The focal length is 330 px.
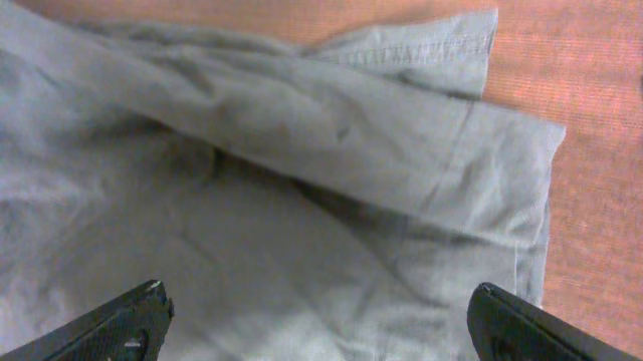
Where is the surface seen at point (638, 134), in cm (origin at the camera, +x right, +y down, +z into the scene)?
(18.6, -2.6, 18.8)

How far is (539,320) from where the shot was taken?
0.226ft

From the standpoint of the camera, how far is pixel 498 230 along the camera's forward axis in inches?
5.98

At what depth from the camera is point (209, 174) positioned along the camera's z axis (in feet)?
0.670

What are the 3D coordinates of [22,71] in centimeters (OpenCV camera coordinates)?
(-20.8, -7.6, 22.7)

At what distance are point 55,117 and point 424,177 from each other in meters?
0.246

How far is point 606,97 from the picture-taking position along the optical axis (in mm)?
197

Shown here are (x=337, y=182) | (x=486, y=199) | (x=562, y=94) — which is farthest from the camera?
(x=562, y=94)

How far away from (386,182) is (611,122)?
0.144 m

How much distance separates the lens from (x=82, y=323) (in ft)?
0.216

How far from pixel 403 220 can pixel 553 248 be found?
0.089 m

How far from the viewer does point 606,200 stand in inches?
7.17

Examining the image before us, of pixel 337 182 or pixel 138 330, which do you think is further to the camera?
pixel 337 182

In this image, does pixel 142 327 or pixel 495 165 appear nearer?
pixel 142 327

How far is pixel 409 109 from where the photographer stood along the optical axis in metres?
0.178

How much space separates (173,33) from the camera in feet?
0.818

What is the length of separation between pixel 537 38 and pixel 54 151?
33.3cm

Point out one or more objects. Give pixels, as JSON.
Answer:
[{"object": "shorts", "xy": [302, 202]}]
